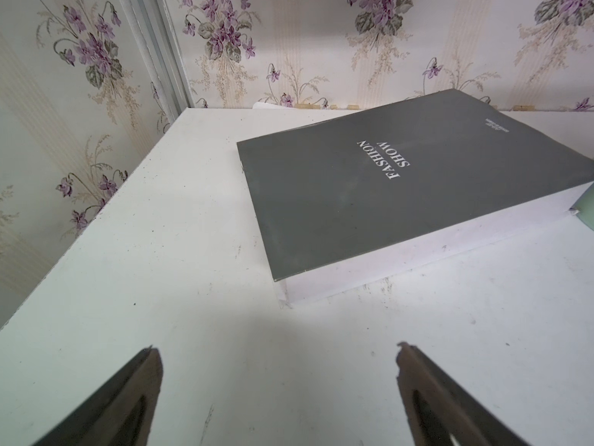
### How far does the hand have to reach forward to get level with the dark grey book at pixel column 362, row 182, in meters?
0.143 m

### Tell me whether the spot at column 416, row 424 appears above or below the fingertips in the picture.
below

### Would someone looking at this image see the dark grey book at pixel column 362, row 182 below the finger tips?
no

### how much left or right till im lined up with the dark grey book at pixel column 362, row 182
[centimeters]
right by 7.0 cm

